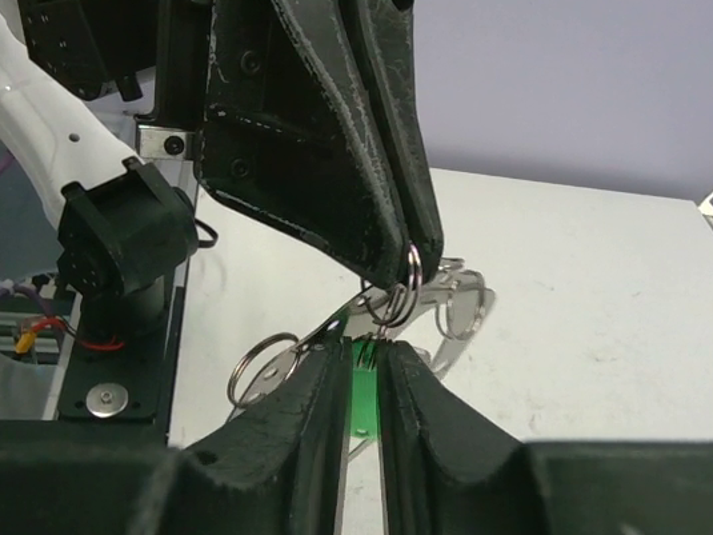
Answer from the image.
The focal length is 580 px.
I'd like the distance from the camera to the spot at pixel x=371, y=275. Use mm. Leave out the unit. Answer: 127
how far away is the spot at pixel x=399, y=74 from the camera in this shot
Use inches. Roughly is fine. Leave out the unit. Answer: 6
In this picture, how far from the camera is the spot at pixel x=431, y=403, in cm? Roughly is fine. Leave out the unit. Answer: 10
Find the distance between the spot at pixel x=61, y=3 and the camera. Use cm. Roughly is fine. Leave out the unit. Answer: 25
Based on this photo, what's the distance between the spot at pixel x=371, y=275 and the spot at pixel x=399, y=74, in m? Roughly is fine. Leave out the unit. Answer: 0.05
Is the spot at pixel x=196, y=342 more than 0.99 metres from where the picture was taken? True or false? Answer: False.
